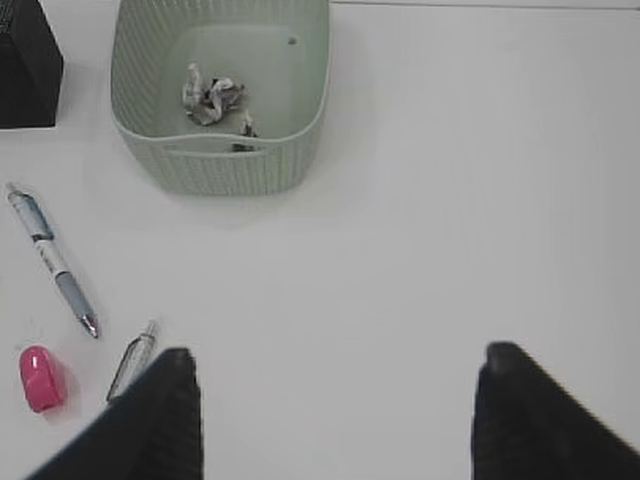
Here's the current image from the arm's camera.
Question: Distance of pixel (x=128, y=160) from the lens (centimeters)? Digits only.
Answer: 62.3

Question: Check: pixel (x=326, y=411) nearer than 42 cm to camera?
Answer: no

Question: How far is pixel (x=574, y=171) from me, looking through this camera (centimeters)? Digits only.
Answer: 61.6

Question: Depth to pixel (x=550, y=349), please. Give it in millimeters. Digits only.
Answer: 547

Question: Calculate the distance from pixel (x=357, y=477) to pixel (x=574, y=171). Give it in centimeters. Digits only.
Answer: 29.5

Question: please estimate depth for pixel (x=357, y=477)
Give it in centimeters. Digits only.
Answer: 50.9

